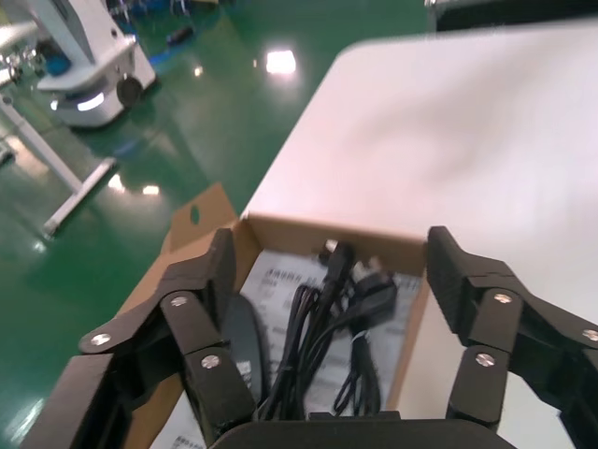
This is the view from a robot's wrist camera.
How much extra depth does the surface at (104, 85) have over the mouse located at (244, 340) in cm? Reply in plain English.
My estimate is 184.2 cm.
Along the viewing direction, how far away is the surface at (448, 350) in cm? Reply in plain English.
The depth is 29.7 cm.
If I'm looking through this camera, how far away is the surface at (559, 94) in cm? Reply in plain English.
Depth: 45.4 cm.
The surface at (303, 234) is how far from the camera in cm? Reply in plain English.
It's roughly 36.5 cm from the lens.
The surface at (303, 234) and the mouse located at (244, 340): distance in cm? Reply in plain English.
10.4 cm or so.
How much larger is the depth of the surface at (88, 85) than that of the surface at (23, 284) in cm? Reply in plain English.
Close to 57.0 cm.
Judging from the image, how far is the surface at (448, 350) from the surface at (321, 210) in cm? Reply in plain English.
18.8 cm
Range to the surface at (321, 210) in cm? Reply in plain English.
42.5 cm, roughly.
